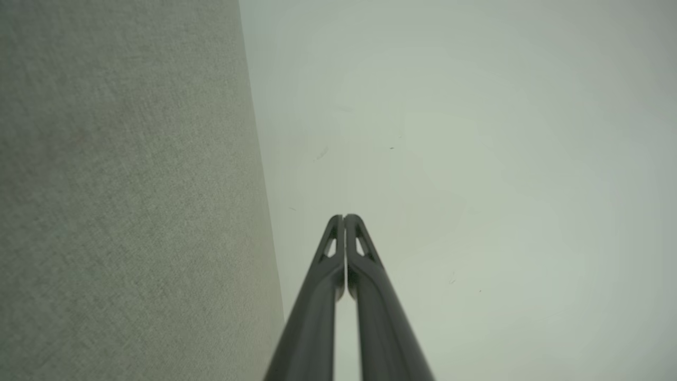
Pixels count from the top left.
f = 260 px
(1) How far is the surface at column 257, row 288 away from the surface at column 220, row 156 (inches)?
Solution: 7.8in.
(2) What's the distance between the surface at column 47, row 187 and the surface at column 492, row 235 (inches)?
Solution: 26.8in.
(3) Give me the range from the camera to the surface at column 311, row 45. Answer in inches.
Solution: 18.7in.
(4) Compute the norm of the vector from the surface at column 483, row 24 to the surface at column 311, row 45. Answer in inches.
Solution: 11.7in.
